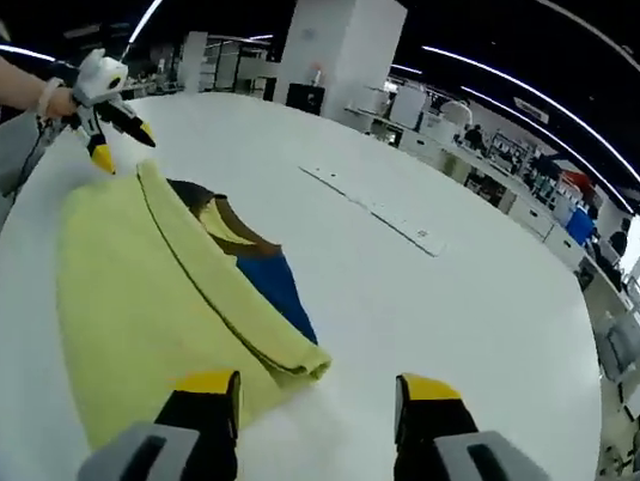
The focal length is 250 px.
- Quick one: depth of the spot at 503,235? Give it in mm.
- 525 millimetres
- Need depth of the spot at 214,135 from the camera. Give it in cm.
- 54.5 centimetres
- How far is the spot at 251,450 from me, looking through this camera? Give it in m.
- 0.105 metres
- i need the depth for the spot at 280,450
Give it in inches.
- 4.3 inches
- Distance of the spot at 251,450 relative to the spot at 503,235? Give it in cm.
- 67.5 centimetres
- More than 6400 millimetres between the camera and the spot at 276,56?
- No
